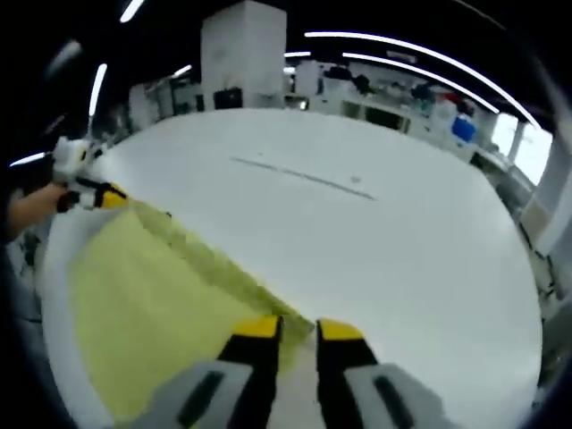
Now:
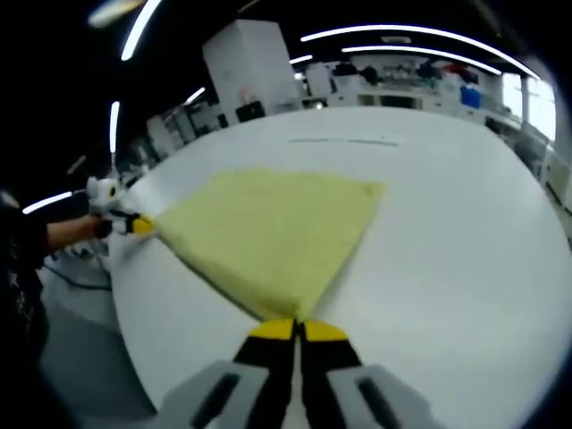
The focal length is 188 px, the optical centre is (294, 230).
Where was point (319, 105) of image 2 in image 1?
[303, 103]
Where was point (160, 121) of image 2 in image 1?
[143, 90]
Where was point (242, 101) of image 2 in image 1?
[224, 85]
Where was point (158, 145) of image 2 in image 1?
[134, 116]
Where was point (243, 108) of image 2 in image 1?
[223, 93]
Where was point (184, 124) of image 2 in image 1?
[165, 98]
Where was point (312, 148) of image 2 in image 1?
[248, 181]
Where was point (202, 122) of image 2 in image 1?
[183, 99]
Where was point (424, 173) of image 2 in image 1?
[398, 279]
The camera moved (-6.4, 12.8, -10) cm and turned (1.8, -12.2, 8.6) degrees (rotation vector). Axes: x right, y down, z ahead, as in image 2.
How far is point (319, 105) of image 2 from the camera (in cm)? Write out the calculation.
Same point in image 1: (303, 103)
Lens distortion: too large to triangulate
Depth by eye ≈ 262.4 cm
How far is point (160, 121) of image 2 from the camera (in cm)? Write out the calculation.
Same point in image 1: (143, 90)
Lens distortion: too large to triangulate
Depth by eye ≈ 391.2 cm
